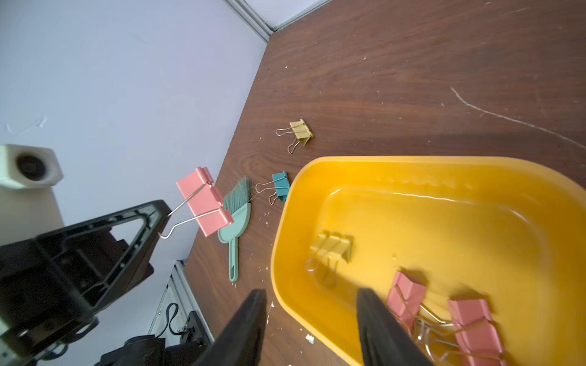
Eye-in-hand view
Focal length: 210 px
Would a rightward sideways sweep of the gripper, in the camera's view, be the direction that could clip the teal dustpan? No
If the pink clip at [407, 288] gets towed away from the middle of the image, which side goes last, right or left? Left
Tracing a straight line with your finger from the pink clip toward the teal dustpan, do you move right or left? Left
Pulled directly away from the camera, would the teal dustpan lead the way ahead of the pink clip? Yes
